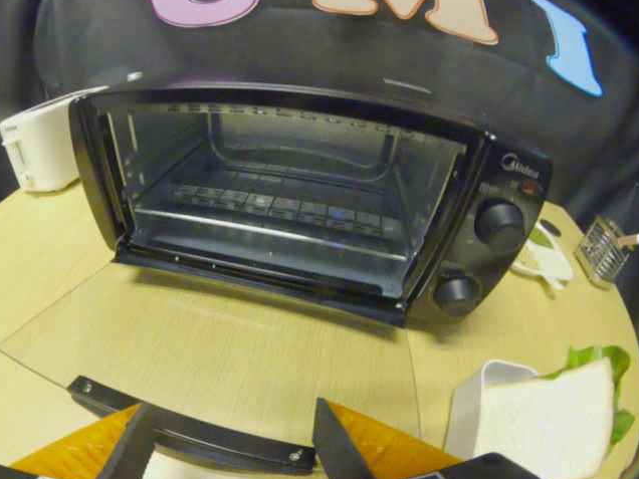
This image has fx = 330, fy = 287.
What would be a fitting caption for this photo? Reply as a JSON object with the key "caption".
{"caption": "A gripper reaches toward a countertop oven on a wooden table, with food nearby"}
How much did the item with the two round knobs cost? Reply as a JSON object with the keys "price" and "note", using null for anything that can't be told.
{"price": null, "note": "The photo doesn't show what it cost, so I can't tell."}
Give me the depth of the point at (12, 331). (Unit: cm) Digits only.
20.7
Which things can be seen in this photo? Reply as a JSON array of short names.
["black toaster oven", "white appliance", "wooden tabletop", "white bread with leafy greens", "white container", "metal grater-like object", "dark cloth with colourful letters", "gripper fingers", "black handle bar"]
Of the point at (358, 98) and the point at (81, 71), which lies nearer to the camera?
point at (358, 98)
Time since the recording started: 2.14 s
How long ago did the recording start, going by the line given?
The recording started 2.14 s ago.
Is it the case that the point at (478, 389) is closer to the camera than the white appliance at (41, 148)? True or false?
true
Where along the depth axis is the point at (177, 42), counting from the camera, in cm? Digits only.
55.6
